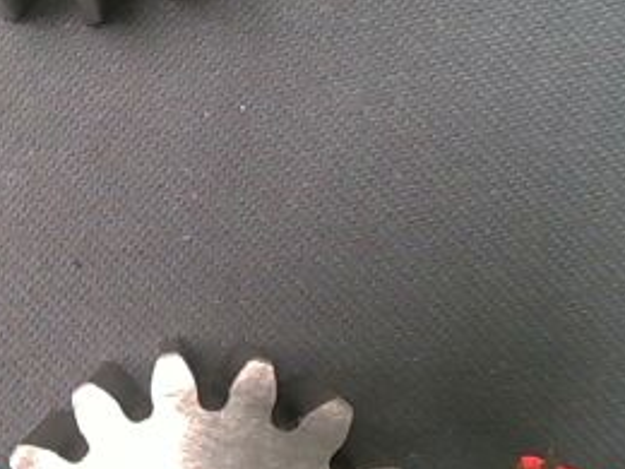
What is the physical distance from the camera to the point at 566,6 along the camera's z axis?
0.109m

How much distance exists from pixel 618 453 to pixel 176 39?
6.8 centimetres

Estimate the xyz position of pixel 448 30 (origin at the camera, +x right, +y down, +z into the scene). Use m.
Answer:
(0.015, -0.023, 0.108)

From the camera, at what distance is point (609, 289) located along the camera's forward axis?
10.9cm

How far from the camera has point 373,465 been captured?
10.5 centimetres

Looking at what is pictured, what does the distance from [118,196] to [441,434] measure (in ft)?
0.147

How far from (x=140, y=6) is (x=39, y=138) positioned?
1.9 centimetres

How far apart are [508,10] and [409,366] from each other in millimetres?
42

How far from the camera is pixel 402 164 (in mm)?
106

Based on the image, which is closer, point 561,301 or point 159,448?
point 159,448

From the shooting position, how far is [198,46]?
0.104 m

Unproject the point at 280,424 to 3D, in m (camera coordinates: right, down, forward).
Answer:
(-0.003, 0.018, 0.087)

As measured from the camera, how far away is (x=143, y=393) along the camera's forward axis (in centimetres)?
10.2

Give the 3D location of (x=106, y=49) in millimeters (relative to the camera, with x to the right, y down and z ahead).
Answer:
(-23, -21, 102)

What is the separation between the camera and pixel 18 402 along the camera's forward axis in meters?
0.100

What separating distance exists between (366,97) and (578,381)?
0.040 meters

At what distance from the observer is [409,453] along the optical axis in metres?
0.106

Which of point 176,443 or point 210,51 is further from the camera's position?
point 210,51

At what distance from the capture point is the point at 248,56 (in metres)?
0.104
